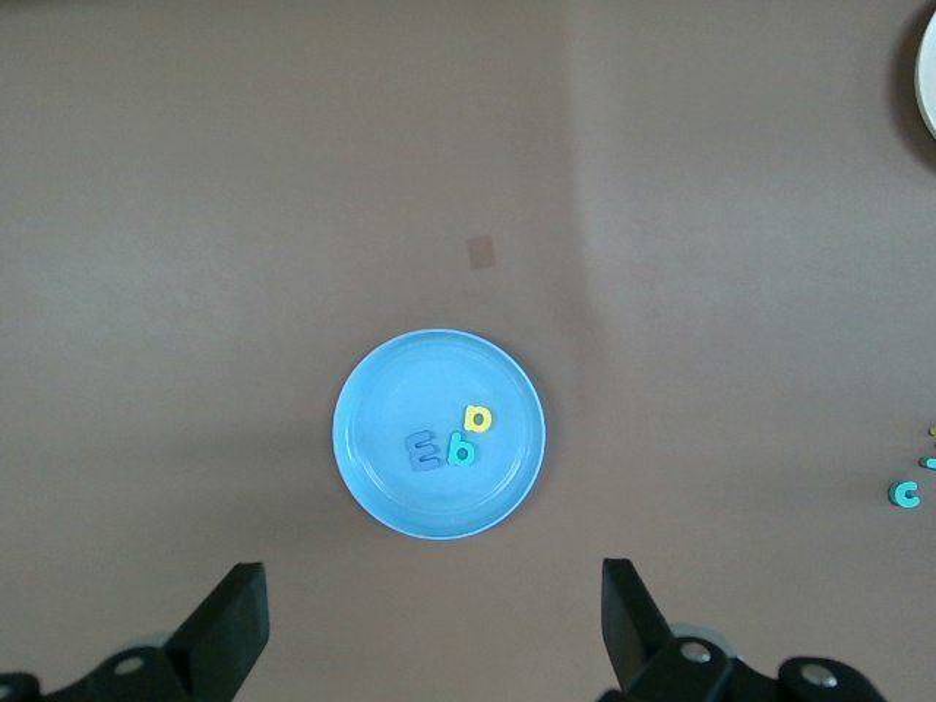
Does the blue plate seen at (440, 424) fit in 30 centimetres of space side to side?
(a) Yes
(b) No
a
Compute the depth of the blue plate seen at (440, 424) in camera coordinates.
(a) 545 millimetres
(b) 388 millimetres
a
